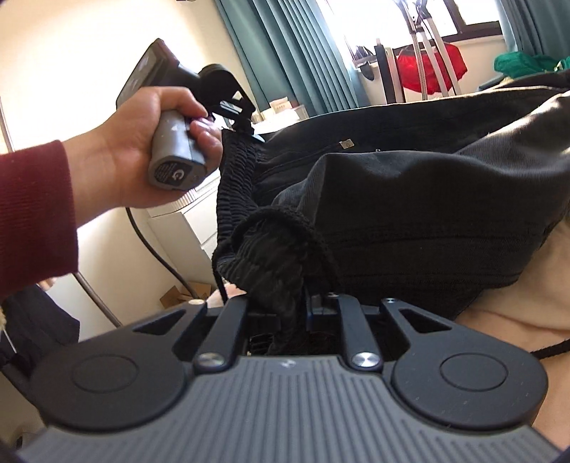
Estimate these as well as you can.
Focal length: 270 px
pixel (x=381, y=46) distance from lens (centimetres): 76
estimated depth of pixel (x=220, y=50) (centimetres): 162
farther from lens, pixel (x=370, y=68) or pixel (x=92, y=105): pixel (x=370, y=68)
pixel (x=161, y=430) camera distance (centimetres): 3
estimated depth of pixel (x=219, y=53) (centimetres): 161
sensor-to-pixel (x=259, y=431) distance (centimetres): 4
